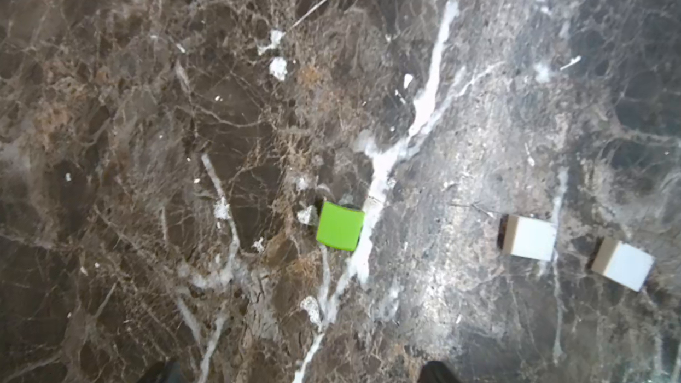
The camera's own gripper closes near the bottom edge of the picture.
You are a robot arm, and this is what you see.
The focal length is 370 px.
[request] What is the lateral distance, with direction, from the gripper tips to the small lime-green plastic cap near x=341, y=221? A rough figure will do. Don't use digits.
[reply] right two centimetres
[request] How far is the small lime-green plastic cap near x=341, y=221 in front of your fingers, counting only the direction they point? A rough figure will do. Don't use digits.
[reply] seven centimetres
